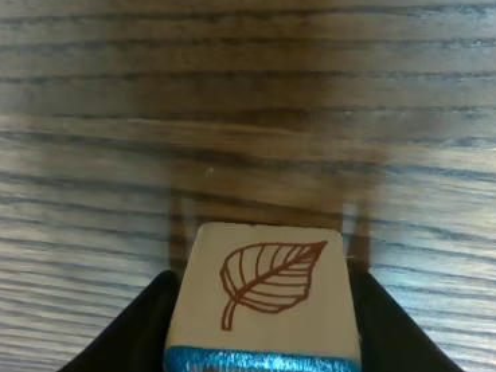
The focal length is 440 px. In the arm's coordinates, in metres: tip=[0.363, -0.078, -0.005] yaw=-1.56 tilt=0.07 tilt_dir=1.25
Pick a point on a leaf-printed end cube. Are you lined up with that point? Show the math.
Leaf-printed end cube: pixel (264, 314)
Spot straight below the gripper: (255, 283)
Gap right in the picture ≈ 0.003 m
Gap up in the picture ≈ 0.015 m (as if seen from straight overhead; perspective puts the point's pixel below the landing spot)
Picture right, in the arm's axes = (cos(yaw), sin(yaw)) = (cos(-1.56), sin(-1.56)) = (0.011, -1.000)
Picture up, in the arm's axes = (-sin(yaw), cos(yaw)) = (1.000, 0.011)
Move = gap right * picture right + gap up * picture up = 0.003 * (0.011, -1.000) + 0.015 * (1.000, 0.011) = (0.015, -0.003) m
New position = tip + move = (0.363, -0.078) + (0.015, -0.003) = (0.378, -0.081) m
Length of the move = sqrt(0.015^2 + (-0.003)^2) = 0.015 m
Lined up (within 0.02 m)? 0.015 < 0.02, so yes
